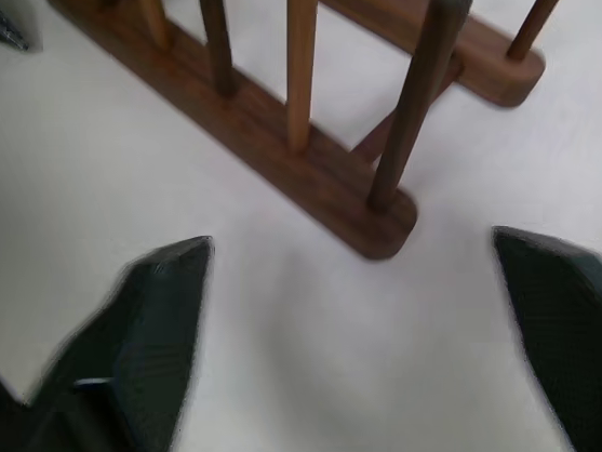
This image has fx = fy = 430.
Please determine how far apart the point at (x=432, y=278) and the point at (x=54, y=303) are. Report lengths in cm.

~13.7 cm

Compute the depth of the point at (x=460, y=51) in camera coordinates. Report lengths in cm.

Maybe 18.9 cm.

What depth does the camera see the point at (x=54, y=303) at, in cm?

It's 15.2 cm away.

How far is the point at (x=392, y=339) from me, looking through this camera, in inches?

Close to 5.9 in.

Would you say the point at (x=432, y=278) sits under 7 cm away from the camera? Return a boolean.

false

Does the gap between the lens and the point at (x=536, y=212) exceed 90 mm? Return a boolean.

true

